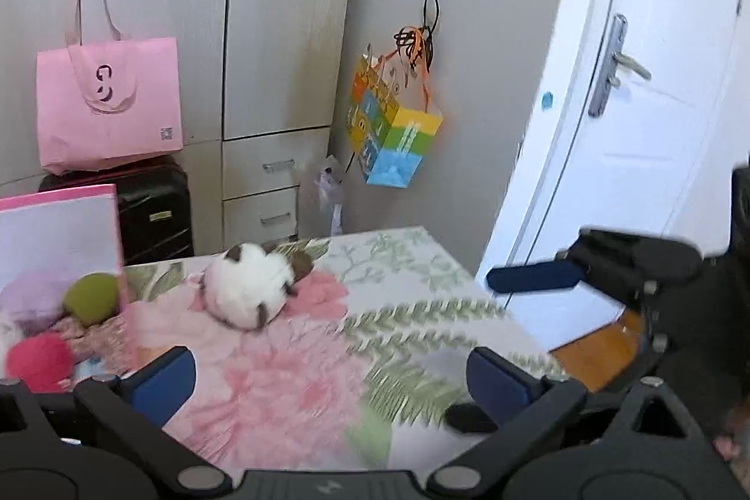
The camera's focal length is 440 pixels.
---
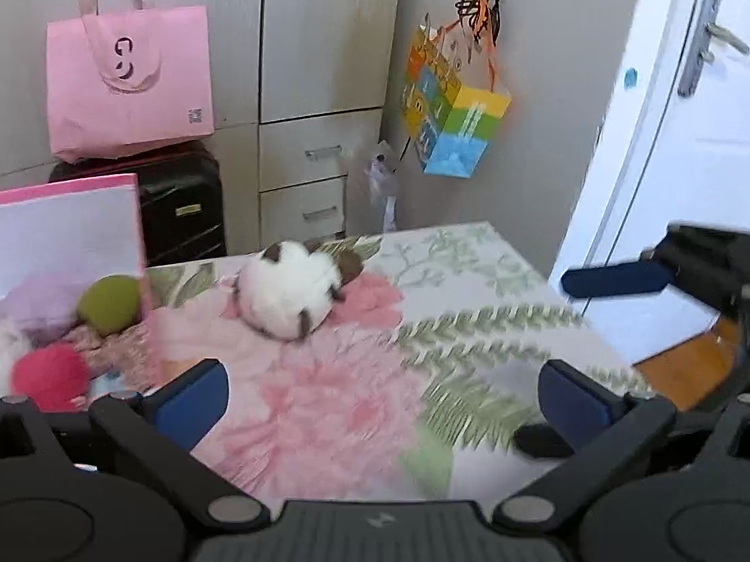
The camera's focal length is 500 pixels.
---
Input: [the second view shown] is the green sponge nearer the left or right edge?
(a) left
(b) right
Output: (a) left
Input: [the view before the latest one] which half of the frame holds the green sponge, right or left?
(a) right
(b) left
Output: (b) left
